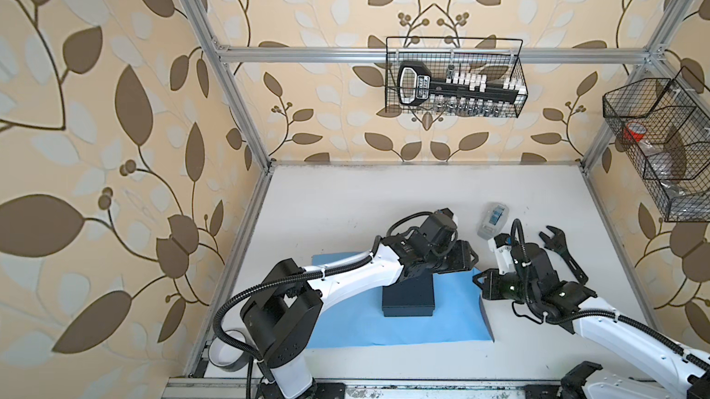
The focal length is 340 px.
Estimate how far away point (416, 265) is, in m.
0.621
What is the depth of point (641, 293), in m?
0.970
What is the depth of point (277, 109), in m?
1.097
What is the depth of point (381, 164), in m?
1.232
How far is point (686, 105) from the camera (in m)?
0.786
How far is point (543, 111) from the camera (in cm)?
108.8
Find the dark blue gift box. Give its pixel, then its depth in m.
(415, 297), 0.842 m
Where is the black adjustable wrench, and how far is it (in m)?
(557, 242), 1.004 m
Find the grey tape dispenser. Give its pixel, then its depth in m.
(494, 215), 1.021 m
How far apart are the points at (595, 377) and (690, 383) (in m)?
0.238
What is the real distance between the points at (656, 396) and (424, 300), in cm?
46.5
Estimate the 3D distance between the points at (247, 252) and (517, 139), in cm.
95.6
